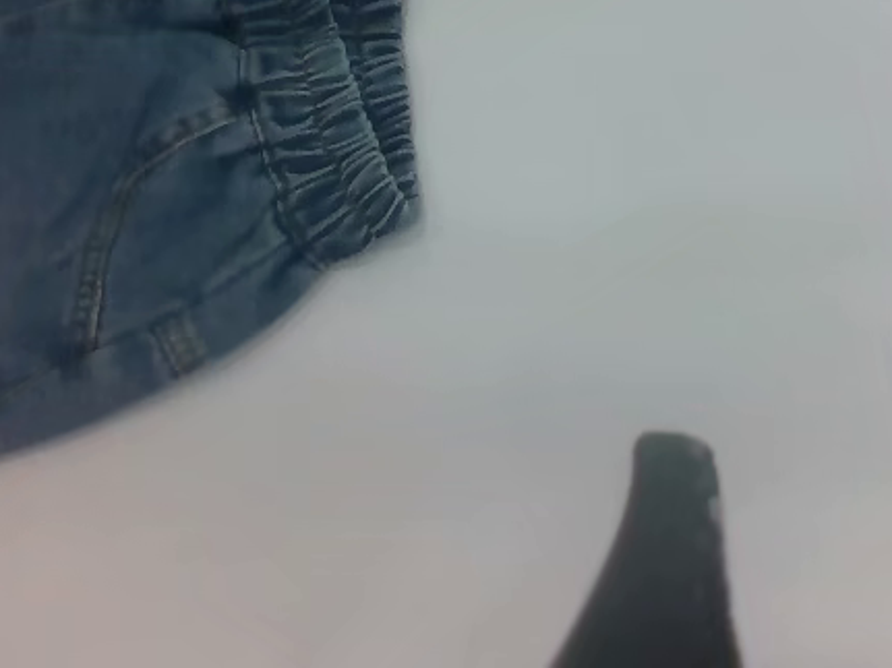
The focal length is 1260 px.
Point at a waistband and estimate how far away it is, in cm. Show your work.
Pixel: (336, 48)
Edges: (233, 29), (400, 25)
Apparent span = √((400 - 233)² + (29 - 25)²) = 167 px
Real span ≈ 6.7 cm
Depth = focal length · real span / apparent span = 1260 · 6.7 / 167 = 50.6 cm
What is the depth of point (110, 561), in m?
0.402
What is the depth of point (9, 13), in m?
0.517
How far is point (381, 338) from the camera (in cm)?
44.0
